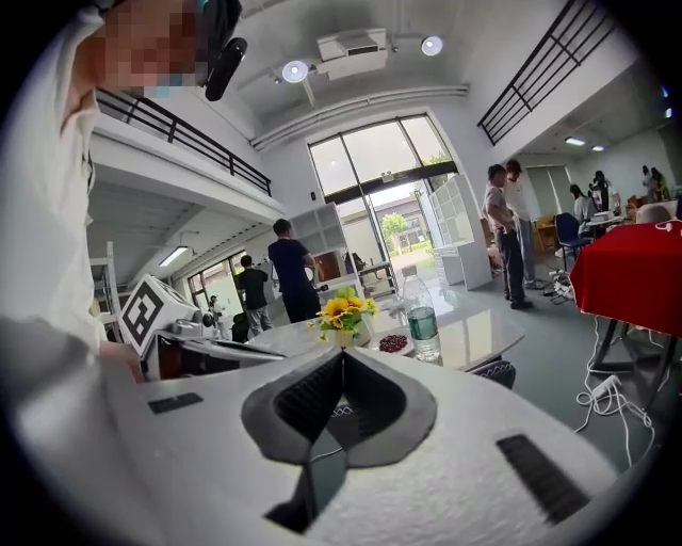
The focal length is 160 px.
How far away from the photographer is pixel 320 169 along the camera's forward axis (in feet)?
12.111

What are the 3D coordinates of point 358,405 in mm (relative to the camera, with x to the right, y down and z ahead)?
(10, 84, 80)

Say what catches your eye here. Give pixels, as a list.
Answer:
- chair (494, 371)

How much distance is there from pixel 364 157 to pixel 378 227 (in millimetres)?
1842

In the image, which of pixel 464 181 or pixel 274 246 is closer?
pixel 274 246

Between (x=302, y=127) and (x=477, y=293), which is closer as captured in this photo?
(x=477, y=293)

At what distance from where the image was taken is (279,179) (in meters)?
3.638

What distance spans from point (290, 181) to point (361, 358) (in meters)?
4.358

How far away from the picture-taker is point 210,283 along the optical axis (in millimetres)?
4221

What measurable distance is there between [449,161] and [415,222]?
1909 millimetres

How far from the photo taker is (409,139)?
334.7 cm

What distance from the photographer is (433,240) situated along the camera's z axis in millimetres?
3632

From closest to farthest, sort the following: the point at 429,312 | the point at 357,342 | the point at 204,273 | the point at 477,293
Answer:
the point at 429,312 → the point at 357,342 → the point at 477,293 → the point at 204,273

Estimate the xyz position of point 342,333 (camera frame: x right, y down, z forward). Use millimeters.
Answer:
(-1, 212, 502)

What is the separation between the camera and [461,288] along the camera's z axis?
8.136 feet

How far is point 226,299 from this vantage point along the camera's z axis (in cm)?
414.7

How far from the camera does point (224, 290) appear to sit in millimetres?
4155

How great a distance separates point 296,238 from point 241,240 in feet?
8.269
